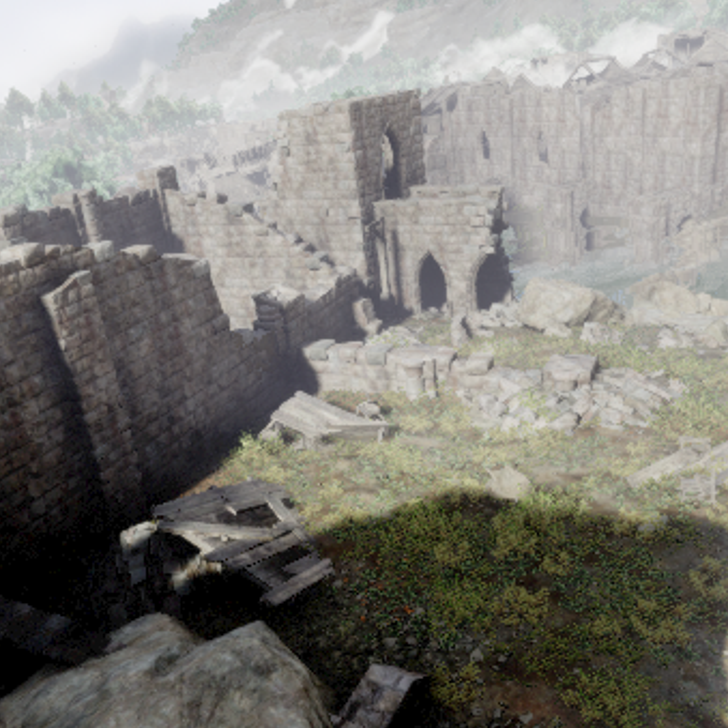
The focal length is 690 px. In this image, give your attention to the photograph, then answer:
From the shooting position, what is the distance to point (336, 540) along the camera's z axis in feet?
51.9

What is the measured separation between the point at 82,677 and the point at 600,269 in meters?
43.2

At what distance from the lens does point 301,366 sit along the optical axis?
24925mm

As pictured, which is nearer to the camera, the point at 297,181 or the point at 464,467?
the point at 464,467

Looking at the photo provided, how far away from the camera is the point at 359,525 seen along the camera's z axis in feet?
53.0

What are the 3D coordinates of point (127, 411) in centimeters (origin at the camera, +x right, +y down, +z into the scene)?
(-644, 128, 1799)

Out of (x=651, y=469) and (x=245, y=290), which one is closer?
(x=651, y=469)

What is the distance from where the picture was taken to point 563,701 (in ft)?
35.7

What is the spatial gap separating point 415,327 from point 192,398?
13.0m

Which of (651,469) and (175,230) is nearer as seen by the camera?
(651,469)

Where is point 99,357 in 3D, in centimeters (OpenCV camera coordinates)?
(-661, -16, 1648)

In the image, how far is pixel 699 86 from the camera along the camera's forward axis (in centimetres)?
4680

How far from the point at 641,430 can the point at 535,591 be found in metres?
7.01

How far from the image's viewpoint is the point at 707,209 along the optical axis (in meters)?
49.6

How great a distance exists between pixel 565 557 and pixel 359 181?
22.0 metres

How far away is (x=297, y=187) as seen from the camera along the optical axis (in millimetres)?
33645

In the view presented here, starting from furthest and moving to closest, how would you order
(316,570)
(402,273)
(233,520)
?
(402,273), (233,520), (316,570)

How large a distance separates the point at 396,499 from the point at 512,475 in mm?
2836

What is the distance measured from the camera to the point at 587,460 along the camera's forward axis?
1747 centimetres

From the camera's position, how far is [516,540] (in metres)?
14.6

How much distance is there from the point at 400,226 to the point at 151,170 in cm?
1174

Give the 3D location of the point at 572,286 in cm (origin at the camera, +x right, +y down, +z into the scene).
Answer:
(828, -313, 2906)

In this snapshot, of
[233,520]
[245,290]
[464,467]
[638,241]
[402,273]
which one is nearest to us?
[233,520]
